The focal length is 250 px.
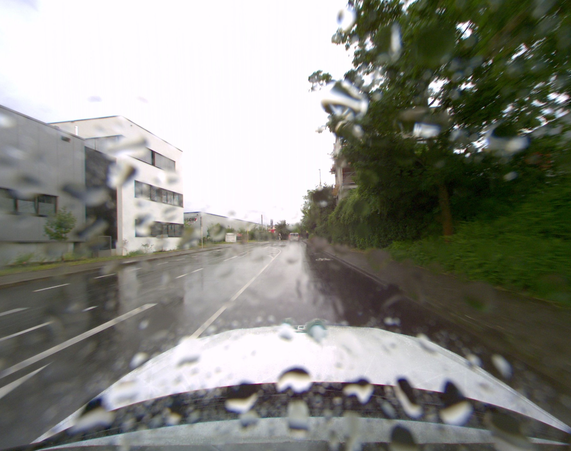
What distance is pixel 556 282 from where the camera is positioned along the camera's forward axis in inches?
161

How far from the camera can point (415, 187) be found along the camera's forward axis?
29.9ft

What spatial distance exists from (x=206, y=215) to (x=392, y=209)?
42565 mm

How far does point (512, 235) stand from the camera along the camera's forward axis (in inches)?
229

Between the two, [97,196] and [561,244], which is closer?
[561,244]

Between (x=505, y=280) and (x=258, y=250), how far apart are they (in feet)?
65.4

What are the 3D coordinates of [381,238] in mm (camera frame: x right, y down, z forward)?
(5348, 729, 13329)

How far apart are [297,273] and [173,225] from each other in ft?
82.7

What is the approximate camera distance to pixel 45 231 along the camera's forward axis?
53.5ft

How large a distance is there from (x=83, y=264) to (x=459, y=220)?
1737 centimetres

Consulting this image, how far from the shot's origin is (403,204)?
38.0 ft

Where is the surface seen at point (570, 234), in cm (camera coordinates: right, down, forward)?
(604, 19, 484)

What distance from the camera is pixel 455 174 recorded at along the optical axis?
7.55m

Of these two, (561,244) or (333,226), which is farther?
(333,226)

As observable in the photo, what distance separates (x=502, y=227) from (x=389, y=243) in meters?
6.89

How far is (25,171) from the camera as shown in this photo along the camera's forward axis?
15.6 meters

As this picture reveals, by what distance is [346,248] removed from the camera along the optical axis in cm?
1908

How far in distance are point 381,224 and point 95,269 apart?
14146mm

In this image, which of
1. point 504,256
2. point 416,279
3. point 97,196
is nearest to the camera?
point 504,256

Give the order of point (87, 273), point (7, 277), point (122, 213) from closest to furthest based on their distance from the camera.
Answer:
point (7, 277)
point (87, 273)
point (122, 213)

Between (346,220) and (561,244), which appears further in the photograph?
(346,220)

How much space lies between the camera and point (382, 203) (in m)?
12.1

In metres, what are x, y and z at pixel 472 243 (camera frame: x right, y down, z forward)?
(5.34, 0.51, 6.70)
